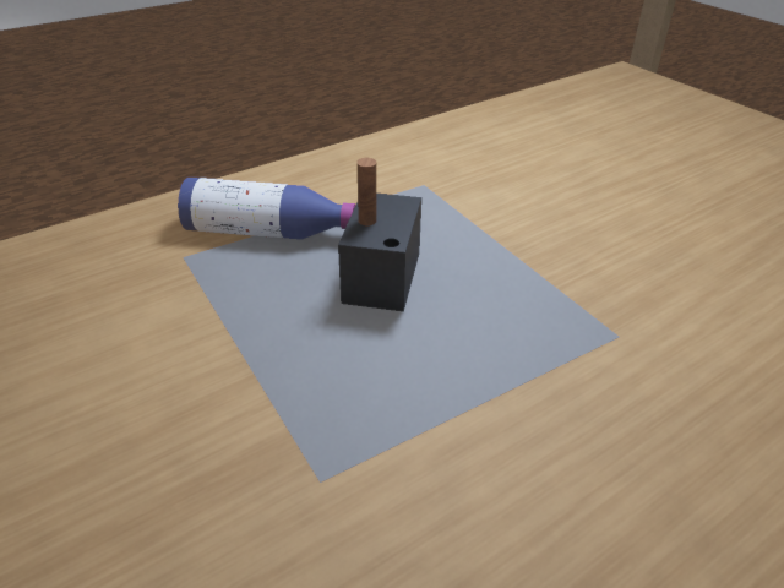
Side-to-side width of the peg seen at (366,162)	0.02 m
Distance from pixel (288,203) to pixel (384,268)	0.16 m
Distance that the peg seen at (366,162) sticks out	0.07 m
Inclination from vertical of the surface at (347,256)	0°
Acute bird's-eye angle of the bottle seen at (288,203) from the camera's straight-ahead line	83°
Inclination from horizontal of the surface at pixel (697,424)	0°
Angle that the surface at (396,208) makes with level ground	0°
